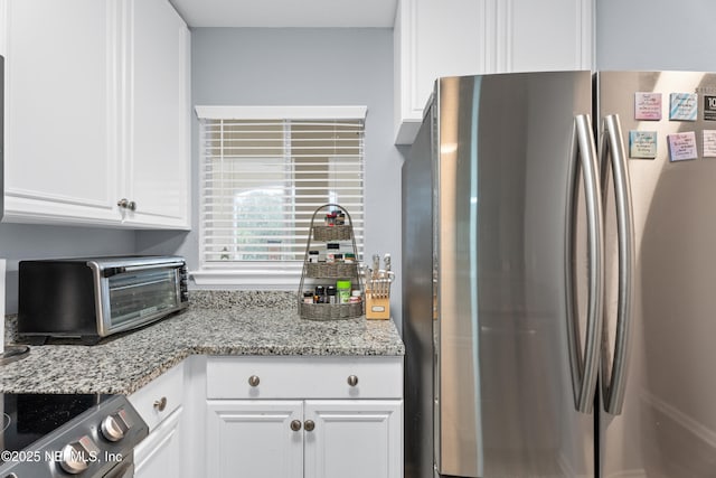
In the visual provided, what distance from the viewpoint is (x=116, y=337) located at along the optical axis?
1.47m

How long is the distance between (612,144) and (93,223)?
168 centimetres

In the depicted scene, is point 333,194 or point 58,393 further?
point 333,194

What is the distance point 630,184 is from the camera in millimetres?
1036

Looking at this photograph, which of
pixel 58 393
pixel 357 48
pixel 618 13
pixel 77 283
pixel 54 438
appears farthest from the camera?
pixel 357 48

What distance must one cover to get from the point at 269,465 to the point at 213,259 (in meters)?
1.15

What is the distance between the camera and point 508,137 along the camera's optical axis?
1083mm

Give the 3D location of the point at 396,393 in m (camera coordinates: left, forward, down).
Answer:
(-0.14, 1.45, 0.58)

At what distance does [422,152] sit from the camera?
141 centimetres

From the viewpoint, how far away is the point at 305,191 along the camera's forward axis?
2.18m

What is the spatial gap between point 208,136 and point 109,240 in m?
0.75

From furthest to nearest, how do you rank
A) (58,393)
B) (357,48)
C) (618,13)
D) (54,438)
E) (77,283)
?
1. (357,48)
2. (618,13)
3. (77,283)
4. (58,393)
5. (54,438)

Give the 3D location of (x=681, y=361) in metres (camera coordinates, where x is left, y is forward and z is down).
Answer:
(-0.86, 1.03, 0.32)

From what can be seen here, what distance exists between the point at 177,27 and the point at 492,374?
6.99 feet

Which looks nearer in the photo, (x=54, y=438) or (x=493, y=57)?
(x=54, y=438)

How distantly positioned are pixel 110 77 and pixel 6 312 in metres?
0.94

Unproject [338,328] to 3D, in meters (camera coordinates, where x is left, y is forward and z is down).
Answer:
(0.08, 1.66, 0.38)

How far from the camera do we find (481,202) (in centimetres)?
110

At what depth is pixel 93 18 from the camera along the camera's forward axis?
4.49ft

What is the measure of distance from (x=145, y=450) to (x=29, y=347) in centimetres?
58

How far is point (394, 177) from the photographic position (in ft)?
7.07

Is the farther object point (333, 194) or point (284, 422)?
point (333, 194)

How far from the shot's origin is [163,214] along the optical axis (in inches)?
72.6
